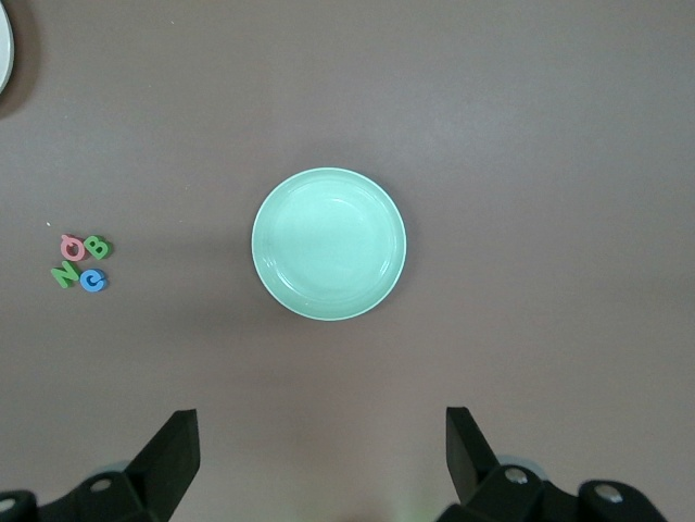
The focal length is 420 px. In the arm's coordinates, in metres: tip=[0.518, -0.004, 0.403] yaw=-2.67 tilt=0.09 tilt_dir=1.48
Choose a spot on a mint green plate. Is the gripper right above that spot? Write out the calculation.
Mint green plate: at (329, 231)
Where the gripper would land: (352, 250)
Error right in the image ≈ -0.030 m
Error up in the image ≈ 0.027 m
Image right, in the arm's axes = (cos(yaw), sin(yaw)) = (cos(-2.67), sin(-2.67)) = (-0.891, -0.454)
Image up, in the arm's axes = (-sin(yaw), cos(yaw)) = (0.454, -0.891)
Move = error right * image right + error up * image up = -0.030 * (-0.891, -0.454) + 0.027 * (0.454, -0.891) = (0.039, -0.010) m
New position = tip + move = (0.518, -0.004) + (0.039, -0.010) = (0.557, -0.014) m
Length of the move = sqrt(0.039^2 + (-0.010)^2) = 0.040 m
Lined up (within 0.02 m)? 0.040 >= 0.02, so no
